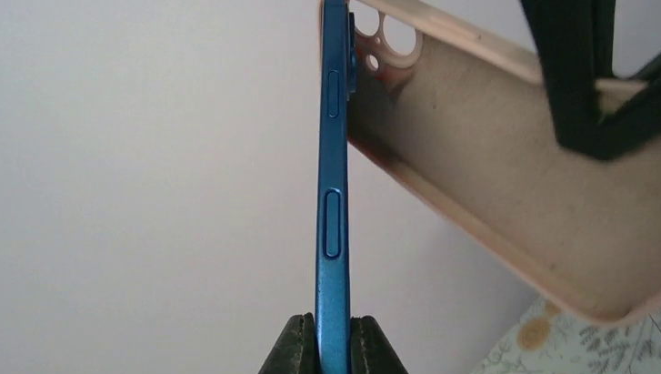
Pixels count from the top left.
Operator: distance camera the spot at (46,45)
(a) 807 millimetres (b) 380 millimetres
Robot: (b)
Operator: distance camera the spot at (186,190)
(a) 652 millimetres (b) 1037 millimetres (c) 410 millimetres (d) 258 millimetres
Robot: (c)
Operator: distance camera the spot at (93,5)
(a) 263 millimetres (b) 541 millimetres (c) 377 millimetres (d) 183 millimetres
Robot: (c)
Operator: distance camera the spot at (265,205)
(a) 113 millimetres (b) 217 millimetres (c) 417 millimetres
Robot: (c)
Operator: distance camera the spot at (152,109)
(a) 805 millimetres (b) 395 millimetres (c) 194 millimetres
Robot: (b)
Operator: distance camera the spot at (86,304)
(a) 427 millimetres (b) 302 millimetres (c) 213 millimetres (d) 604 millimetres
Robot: (a)
